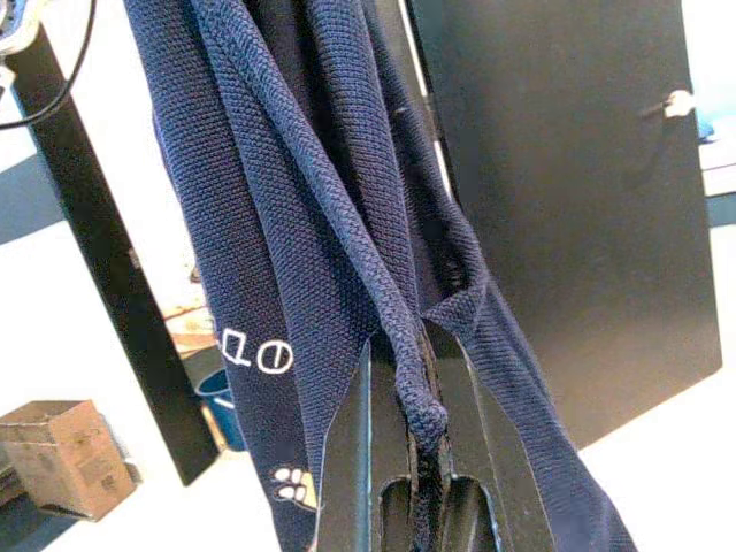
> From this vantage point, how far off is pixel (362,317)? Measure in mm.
103
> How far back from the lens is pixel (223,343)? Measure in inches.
5.1
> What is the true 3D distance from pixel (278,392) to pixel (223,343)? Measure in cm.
2.1
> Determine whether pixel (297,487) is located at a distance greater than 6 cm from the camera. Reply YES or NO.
YES
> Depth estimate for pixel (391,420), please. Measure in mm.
72
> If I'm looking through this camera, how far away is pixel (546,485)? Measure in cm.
12.4
